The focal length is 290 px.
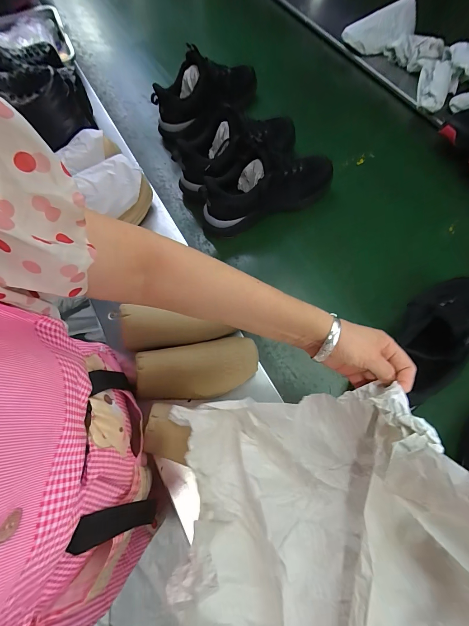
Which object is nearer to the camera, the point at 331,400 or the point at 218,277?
the point at 218,277

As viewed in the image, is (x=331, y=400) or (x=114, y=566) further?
(x=114, y=566)

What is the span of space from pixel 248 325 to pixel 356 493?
21.8 cm

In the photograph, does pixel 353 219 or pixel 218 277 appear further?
pixel 353 219

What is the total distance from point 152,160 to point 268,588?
2.899 feet

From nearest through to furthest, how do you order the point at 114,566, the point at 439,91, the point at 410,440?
the point at 410,440 < the point at 114,566 < the point at 439,91

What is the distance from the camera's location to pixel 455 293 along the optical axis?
1.699ft

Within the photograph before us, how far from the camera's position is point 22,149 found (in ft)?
0.55

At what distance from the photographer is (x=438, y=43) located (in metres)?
0.78

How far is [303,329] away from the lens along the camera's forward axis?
0.31 meters

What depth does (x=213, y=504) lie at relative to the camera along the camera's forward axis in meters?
0.39

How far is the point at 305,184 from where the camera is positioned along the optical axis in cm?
63.9

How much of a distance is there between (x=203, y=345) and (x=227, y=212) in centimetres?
29.7

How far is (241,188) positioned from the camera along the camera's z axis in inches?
26.22

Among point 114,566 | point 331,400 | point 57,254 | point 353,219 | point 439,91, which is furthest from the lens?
point 439,91

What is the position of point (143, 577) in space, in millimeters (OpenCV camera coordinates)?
(-197, 575, 631)

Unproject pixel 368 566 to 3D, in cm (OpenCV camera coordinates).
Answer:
(11.2, 21.1, 24.1)

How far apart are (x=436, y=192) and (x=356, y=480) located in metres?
0.72

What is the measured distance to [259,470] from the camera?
1.248ft

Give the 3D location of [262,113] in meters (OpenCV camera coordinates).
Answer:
(0.078, -0.561, 0.816)

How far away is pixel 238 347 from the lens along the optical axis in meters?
0.51

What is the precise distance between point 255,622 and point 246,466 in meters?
0.14

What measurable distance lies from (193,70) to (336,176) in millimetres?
440
